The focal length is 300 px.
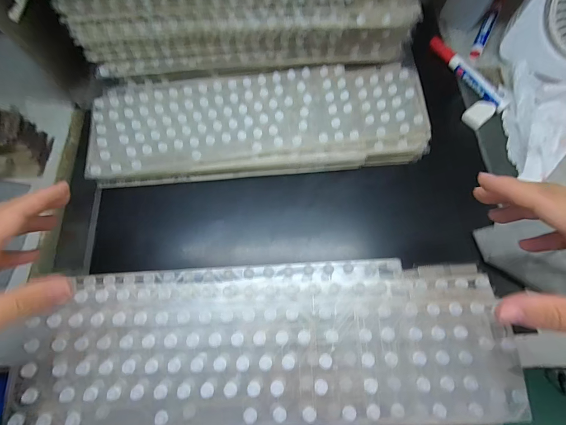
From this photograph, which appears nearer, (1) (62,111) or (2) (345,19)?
(2) (345,19)

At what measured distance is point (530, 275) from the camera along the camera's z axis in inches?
12.58

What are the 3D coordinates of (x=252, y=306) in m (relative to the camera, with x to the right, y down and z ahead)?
(-0.027, 0.083, 0.264)

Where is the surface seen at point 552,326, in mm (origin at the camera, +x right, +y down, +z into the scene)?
(156, 66, 174)

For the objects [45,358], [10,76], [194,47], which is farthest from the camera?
[10,76]

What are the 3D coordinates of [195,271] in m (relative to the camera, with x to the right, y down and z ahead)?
(-0.084, 0.057, 0.289)

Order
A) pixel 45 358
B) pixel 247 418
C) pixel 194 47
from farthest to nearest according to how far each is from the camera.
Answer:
pixel 194 47 > pixel 45 358 > pixel 247 418

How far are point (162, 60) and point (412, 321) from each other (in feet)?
1.393

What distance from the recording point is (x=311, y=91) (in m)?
0.375

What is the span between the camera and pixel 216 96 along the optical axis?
38.1 centimetres

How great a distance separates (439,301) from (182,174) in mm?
307

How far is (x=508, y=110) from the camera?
39.7 cm

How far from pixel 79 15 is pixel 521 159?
55.1 cm

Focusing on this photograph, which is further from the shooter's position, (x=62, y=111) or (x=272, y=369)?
(x=62, y=111)

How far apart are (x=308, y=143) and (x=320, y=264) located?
5.78 inches

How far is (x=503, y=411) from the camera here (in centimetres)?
23.7

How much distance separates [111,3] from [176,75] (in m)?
0.110

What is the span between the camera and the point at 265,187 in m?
0.371

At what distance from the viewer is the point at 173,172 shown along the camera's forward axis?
36.2 centimetres

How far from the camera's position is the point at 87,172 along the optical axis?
1.148 ft

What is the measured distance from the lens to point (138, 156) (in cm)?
35.8

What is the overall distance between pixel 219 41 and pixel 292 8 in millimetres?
99

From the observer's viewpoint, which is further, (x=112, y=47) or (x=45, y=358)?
(x=112, y=47)
